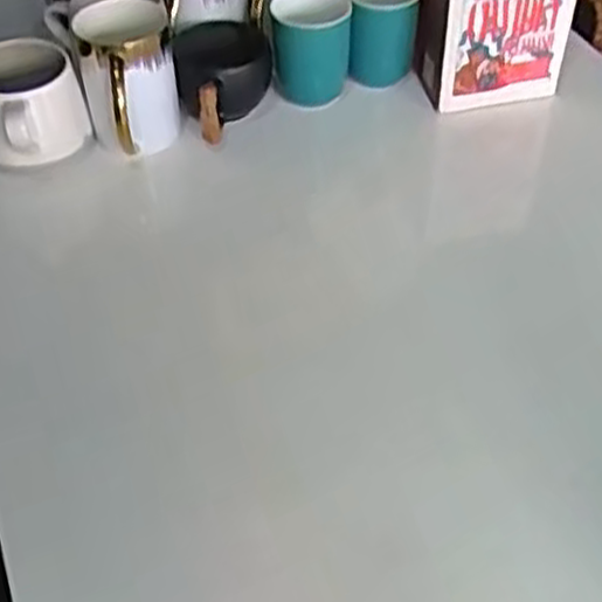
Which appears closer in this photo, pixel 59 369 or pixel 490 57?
pixel 490 57

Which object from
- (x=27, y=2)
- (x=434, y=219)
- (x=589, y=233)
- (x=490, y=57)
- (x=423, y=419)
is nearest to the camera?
(x=423, y=419)

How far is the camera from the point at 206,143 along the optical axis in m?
0.732

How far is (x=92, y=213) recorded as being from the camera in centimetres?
74.2

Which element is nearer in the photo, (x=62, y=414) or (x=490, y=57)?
(x=490, y=57)

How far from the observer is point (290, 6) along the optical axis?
29.15 inches

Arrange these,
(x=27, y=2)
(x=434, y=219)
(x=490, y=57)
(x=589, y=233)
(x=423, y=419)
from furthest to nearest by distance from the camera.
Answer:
(x=27, y=2), (x=434, y=219), (x=490, y=57), (x=589, y=233), (x=423, y=419)

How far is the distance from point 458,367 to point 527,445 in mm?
64

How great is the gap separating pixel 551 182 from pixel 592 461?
1.116ft

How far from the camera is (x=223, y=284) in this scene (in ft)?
2.682

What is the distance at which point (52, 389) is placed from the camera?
83.9 cm

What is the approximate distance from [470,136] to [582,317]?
0.778 feet

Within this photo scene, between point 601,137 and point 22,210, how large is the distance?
1.647 ft

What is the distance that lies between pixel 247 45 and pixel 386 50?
126 millimetres

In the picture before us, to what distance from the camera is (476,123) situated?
768 mm

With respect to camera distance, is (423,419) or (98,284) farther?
(98,284)

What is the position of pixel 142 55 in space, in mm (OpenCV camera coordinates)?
(-117, -181, 662)

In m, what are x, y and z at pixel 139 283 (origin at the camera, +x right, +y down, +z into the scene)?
(-0.144, -0.016, 0.799)

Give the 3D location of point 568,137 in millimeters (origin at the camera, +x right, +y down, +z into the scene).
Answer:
(239, -146, 789)

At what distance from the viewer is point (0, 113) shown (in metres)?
0.661

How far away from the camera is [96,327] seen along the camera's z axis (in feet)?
2.673

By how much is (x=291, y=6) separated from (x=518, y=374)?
369mm

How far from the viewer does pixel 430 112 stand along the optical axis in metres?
0.760
